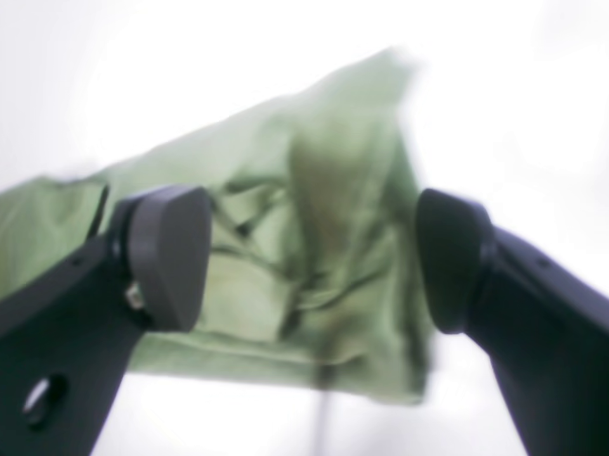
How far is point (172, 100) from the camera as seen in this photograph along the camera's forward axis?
27.6cm

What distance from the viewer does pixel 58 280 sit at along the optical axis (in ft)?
0.215

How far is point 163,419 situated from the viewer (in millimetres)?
259

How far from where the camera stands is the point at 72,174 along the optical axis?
0.331 m

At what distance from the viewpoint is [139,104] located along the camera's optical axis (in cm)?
29.4

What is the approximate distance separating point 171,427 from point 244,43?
27.9 centimetres

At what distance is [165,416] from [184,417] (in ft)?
0.063

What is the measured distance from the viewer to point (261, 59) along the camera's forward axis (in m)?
0.233

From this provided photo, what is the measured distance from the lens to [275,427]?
0.216 m

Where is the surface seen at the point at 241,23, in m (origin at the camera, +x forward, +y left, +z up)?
(0.243, 0.044, 0.143)

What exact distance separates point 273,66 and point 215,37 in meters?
0.061

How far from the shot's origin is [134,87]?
0.976 ft

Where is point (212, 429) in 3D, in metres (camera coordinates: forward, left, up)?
(0.238, 0.063, -0.138)

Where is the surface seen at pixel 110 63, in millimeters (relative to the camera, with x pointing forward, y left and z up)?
(315, 174, 148)

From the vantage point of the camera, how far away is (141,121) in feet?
0.960

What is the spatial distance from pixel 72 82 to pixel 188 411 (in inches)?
12.79
